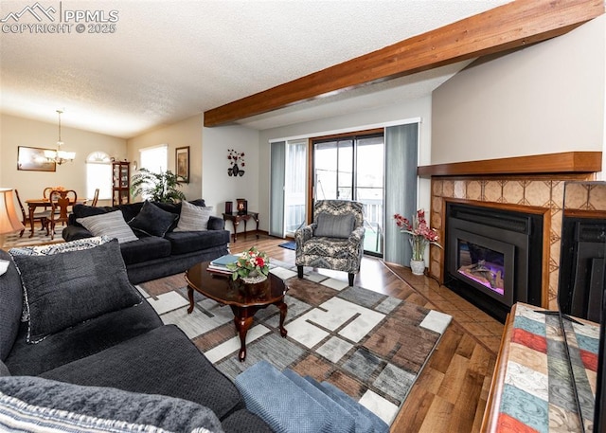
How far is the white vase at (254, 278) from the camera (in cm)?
218.6
